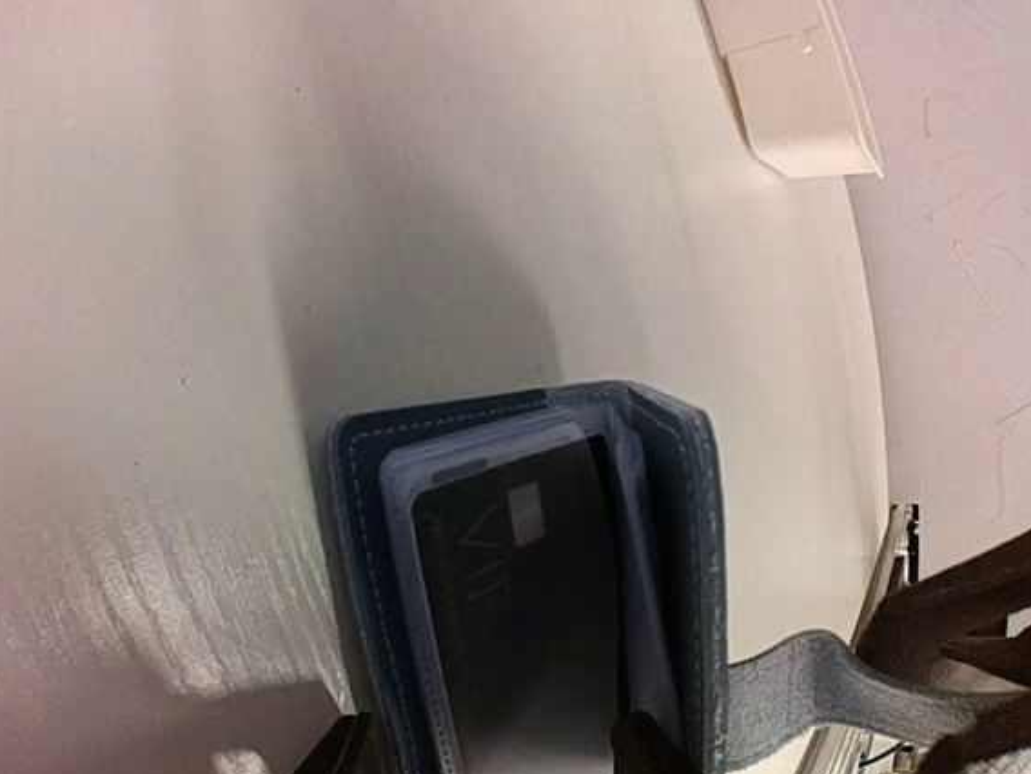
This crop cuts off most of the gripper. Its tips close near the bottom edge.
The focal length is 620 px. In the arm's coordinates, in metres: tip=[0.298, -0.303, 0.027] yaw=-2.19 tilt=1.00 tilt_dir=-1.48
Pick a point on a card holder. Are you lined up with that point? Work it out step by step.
Card holder: pixel (676, 435)
Going straight down, the gripper lands at: (455, 734)
Gap right in the picture ≈ 0.006 m
Gap up in the picture ≈ 0.050 m
Picture right, in the arm's axes = (cos(yaw), sin(yaw)) = (cos(-2.19), sin(-2.19)) = (-0.580, -0.814)
Picture up, in the arm's axes = (-sin(yaw), cos(yaw)) = (0.814, -0.580)
Move = gap right × picture right + gap up × picture up = 0.006 × (-0.580, -0.814) + 0.050 × (0.814, -0.580) = (0.037, -0.034) m
New position = tip + move = (0.298, -0.303) + (0.037, -0.034) = (0.335, -0.337) m
Distance to move = √(0.037² + (-0.034)²) = 0.050 m
Lined up (within 0.02 m)? 0.050 ≥ 0.02, so no
